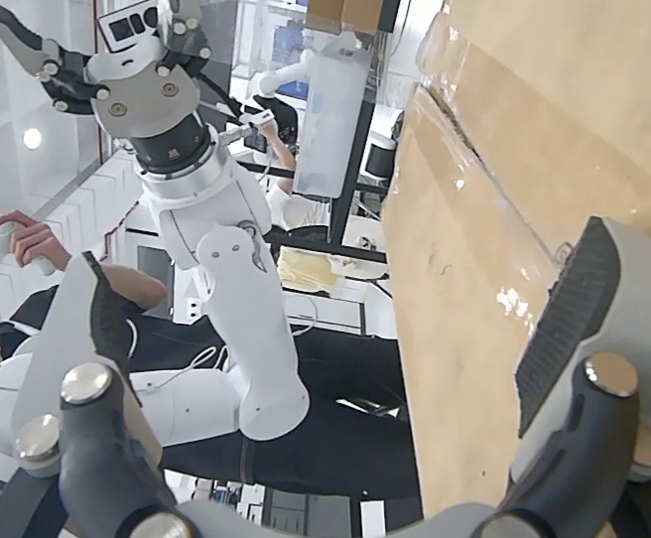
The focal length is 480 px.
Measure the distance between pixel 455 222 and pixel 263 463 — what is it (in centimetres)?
69.4

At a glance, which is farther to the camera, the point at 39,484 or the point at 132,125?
the point at 132,125

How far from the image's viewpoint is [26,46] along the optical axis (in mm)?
292

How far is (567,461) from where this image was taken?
68mm

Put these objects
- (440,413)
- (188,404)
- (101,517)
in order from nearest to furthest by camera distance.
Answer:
(101,517), (440,413), (188,404)

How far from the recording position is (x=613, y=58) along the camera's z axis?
10.7cm

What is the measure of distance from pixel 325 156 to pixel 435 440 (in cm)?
78.9

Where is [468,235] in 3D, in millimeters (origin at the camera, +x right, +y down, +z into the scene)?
(59, -12, 196)

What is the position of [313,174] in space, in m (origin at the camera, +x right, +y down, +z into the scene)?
(-0.025, -0.183, 0.967)

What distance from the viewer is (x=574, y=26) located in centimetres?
12.6

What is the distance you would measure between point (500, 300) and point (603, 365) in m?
0.09

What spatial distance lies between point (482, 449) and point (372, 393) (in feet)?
2.80

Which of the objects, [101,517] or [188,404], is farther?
[188,404]

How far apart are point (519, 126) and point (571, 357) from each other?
0.10m

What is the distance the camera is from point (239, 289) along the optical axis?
1.578ft

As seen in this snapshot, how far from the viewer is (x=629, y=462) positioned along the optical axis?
6.9cm

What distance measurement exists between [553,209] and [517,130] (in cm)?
4.0

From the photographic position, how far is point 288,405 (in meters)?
0.58

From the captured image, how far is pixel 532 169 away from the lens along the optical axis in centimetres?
14.6

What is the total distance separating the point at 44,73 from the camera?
30.7cm

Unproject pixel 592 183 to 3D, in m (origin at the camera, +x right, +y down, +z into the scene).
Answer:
(0.068, -0.020, 0.115)

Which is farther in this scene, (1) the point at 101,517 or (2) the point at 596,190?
(2) the point at 596,190

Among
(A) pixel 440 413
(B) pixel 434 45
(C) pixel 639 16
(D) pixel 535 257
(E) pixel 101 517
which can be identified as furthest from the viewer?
(B) pixel 434 45
